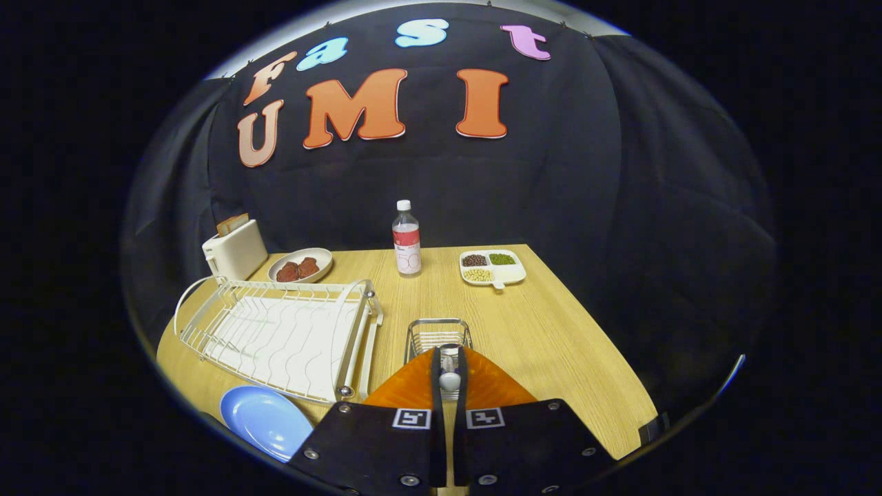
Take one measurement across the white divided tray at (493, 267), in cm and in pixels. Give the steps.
Actual size ≈ 15.3 cm
Opposite edges: (459, 269), (524, 269)
Apparent size = 524 - 459 = 65 px
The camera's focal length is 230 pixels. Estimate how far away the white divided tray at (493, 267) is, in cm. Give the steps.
Depth = focal length × actual size / apparent size = 230 × 15.3 / 65 = 54.1 cm
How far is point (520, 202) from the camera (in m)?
0.682
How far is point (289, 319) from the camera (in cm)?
34.0
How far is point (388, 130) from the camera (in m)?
0.543
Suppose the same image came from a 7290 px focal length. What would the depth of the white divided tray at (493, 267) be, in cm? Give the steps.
Depth = focal length × actual size / apparent size = 7290 × 15.3 / 65 = 1716.0 cm
